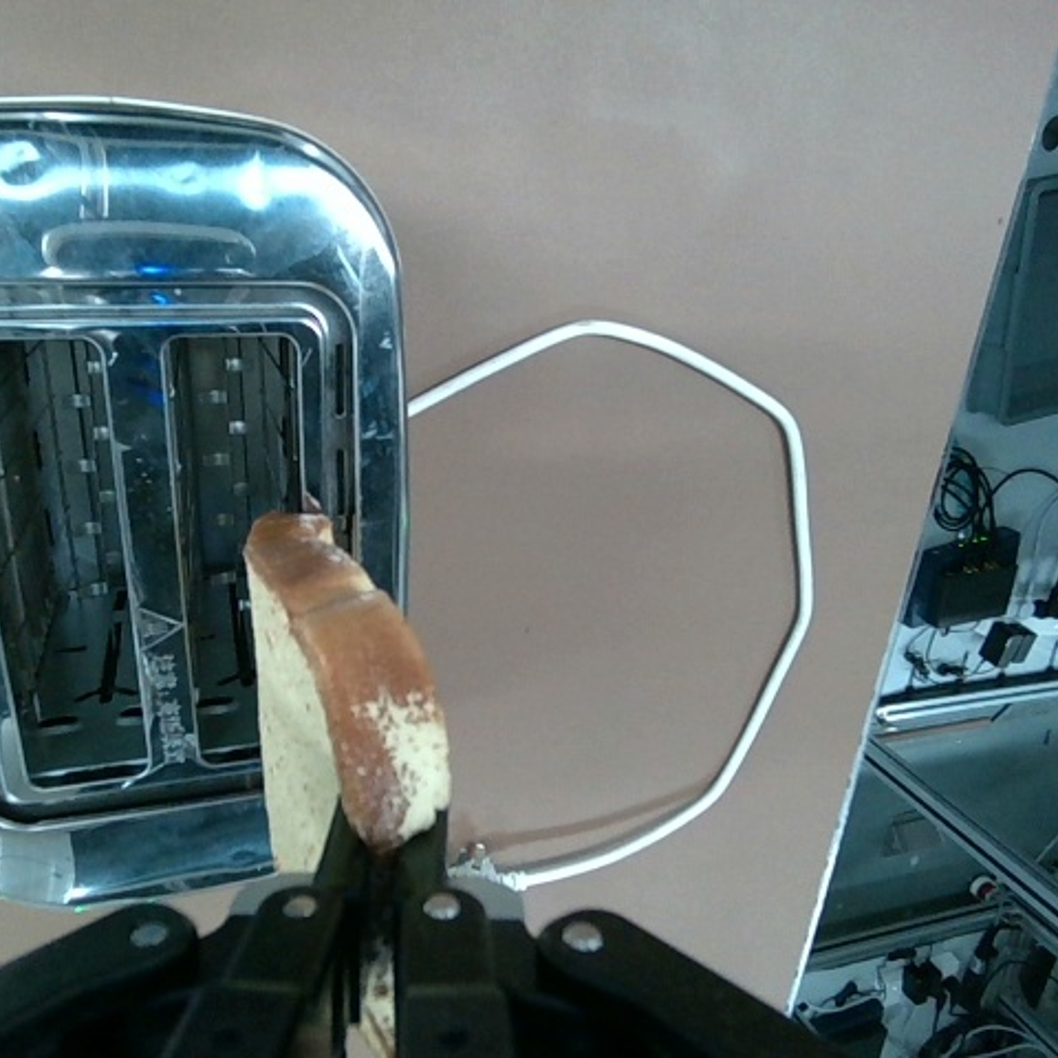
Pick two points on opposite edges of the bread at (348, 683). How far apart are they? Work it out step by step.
True size ≈ 5.1 cm
Edges: (336, 548), (362, 838)
Size in pixels = √((362 - 336)² + (838 - 548)²) = 291 px
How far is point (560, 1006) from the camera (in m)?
0.105
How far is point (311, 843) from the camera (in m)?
0.171
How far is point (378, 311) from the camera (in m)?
0.241
